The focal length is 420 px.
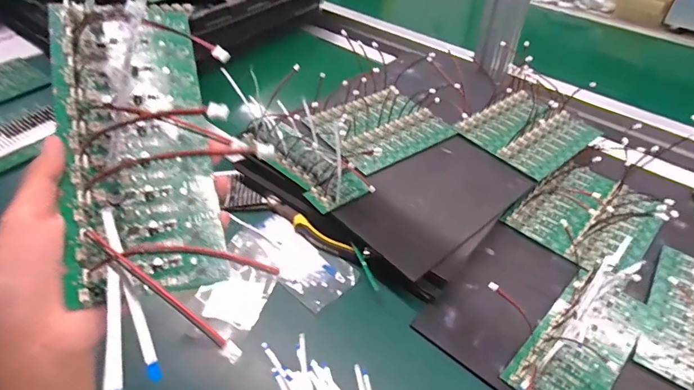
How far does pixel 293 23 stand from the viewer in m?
1.016

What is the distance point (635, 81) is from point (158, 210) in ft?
4.427

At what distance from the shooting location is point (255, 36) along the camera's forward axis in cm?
93.2

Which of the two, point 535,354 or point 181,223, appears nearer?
point 181,223

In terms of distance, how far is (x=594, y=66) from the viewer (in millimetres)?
1236

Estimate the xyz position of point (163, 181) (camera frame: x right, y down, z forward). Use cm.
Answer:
(-11.3, -0.8, 26.0)

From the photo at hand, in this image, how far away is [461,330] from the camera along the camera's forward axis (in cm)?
47.6

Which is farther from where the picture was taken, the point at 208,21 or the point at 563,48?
the point at 563,48

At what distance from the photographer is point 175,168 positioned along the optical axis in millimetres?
266

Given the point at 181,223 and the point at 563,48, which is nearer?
the point at 181,223

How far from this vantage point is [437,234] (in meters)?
0.527

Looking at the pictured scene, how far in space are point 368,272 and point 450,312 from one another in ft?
0.345

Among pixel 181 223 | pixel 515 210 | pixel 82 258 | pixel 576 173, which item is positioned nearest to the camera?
pixel 82 258

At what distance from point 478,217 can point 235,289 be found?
31.9cm

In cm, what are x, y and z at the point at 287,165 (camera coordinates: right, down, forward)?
(-8.3, -4.1, 59.0)

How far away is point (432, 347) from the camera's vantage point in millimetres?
467

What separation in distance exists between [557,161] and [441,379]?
1.225 feet

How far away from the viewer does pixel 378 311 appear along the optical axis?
0.489m

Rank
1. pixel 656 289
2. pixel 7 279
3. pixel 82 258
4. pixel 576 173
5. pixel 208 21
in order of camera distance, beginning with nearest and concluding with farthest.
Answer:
1. pixel 7 279
2. pixel 82 258
3. pixel 656 289
4. pixel 576 173
5. pixel 208 21

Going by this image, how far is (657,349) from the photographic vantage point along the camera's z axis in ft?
1.487

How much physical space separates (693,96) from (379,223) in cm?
106.1

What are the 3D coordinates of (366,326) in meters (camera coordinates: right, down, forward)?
(0.022, 0.149, 0.479)

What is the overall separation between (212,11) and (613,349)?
853 millimetres
